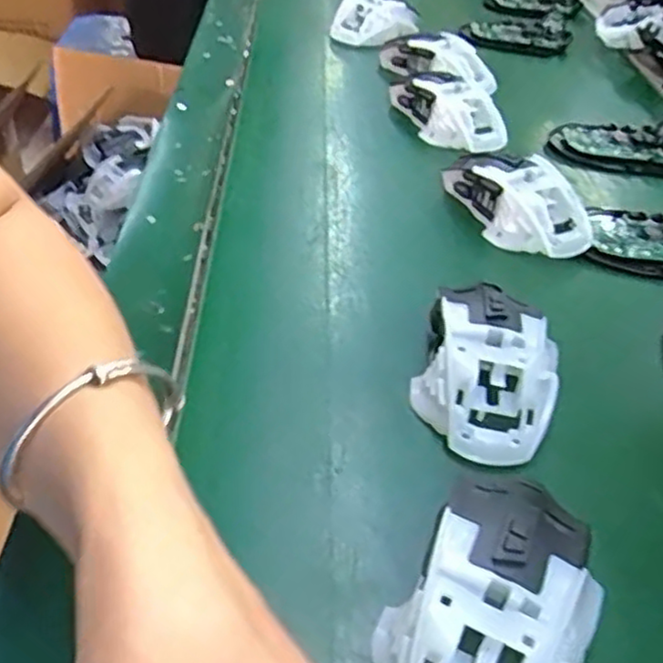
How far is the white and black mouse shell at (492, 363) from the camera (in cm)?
34.0
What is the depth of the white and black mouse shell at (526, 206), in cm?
46.8
